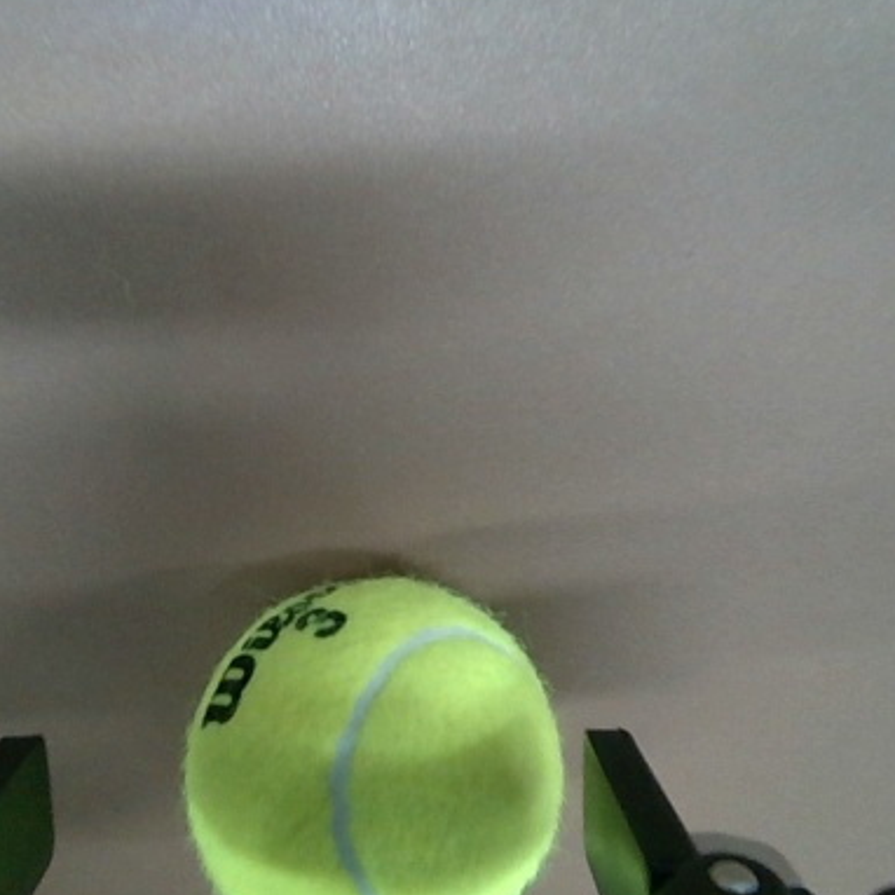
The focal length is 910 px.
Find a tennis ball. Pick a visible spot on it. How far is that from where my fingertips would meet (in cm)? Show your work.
Where the fingertips would meet: pixel (318, 753), depth ≈ 16.4 cm
Tennis ball: pixel (376, 769), depth ≈ 14.5 cm
Ahead = object depth - fingertip depth = 14.5 - 16.4 = -1.9 cm
Right of the fingertips ≈ 1.1 cm
Down from the fingertips ≈ -0.4 cm
Straight-line distance = √(ahead² + right² + down²) = √((-1.9)² + 1.1² + (-0.4)²) = 2.2 cm
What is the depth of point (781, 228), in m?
0.174
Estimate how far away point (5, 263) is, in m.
0.167
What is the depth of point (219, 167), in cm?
16.4
